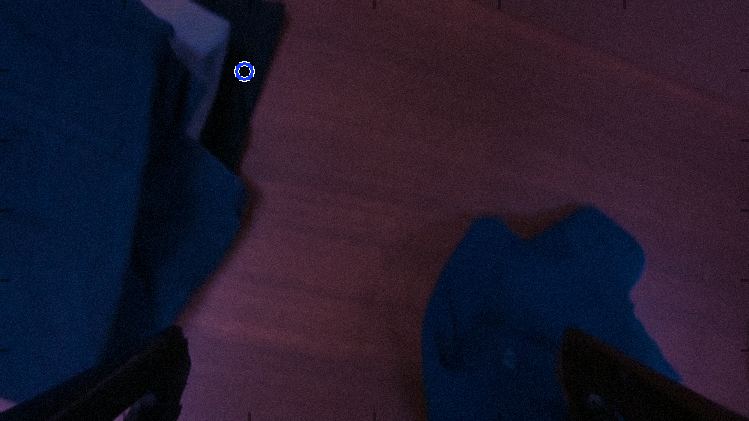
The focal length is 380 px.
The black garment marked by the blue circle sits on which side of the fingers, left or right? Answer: Left
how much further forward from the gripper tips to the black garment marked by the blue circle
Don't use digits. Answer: Twenty-eight centimetres
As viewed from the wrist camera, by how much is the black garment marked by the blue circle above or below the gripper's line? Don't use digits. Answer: Up by four centimetres
